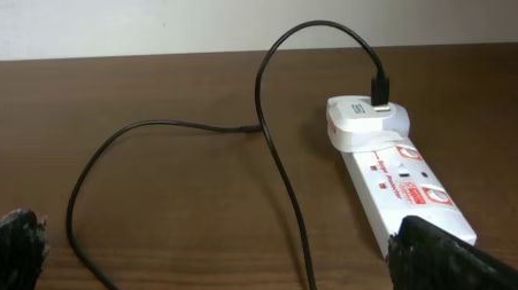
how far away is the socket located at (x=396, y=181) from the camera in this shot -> 30.8 cm
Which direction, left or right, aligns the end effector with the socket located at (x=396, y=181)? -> Right
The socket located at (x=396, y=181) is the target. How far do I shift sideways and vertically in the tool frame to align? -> 14.5 cm to the right, 12.2 cm down
